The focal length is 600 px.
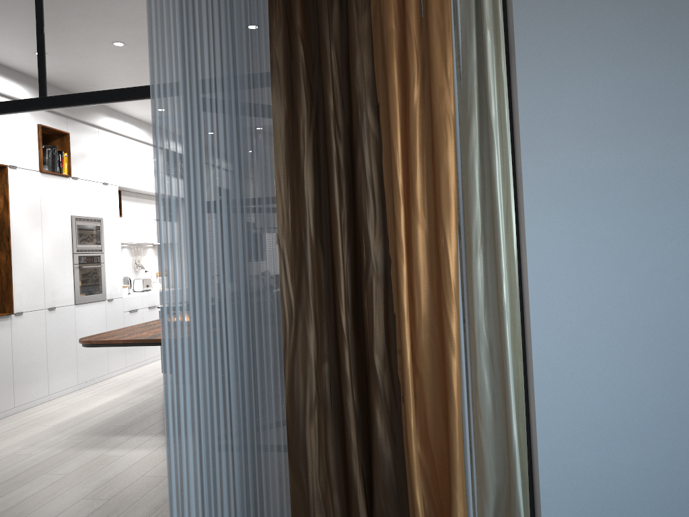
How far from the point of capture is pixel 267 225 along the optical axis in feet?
7.29

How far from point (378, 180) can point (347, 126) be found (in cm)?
23

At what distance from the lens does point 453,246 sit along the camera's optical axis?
6.62 ft

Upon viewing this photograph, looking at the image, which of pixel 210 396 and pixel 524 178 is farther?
pixel 210 396

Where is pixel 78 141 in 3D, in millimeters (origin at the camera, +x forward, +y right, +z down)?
(6916, -3085, -1180)

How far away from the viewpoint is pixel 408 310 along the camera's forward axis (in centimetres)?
202

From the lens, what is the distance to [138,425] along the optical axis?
507cm

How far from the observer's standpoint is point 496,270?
2.02 m

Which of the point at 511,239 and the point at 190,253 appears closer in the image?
the point at 511,239

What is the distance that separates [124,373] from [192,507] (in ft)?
18.8

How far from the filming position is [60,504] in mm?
3472

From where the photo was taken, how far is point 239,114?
88.4 inches

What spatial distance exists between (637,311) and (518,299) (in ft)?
1.33

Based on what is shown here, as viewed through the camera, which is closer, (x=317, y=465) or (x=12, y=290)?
(x=317, y=465)

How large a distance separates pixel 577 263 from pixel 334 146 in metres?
0.93

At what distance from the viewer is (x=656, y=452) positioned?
202cm

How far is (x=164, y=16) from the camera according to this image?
2.31m

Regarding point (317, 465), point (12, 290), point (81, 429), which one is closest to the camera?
point (317, 465)

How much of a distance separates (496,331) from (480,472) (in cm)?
49

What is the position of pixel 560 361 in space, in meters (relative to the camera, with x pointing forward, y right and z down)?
(2.07, 0.75, 0.41)

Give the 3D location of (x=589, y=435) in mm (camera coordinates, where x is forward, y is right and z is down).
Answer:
(2055, 842, 665)

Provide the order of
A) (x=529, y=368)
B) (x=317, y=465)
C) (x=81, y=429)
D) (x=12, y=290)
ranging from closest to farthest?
(x=317, y=465) → (x=529, y=368) → (x=81, y=429) → (x=12, y=290)

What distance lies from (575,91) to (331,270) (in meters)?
1.05
